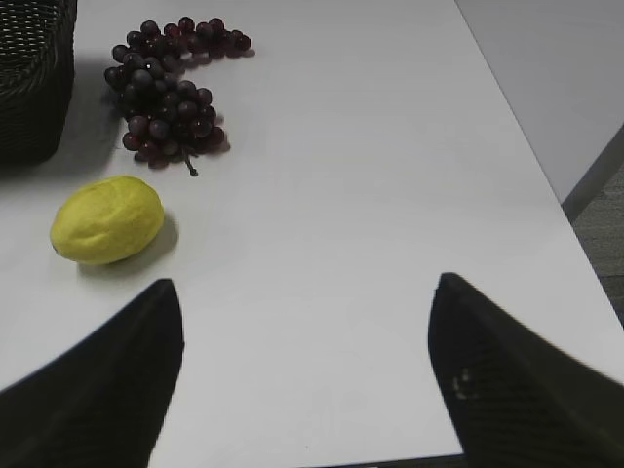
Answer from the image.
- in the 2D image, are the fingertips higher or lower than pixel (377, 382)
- higher
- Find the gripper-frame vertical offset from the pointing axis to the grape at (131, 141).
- 43 mm down
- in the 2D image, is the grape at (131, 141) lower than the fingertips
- no
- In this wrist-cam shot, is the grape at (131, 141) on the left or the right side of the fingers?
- left
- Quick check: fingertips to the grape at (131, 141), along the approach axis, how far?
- 321 mm
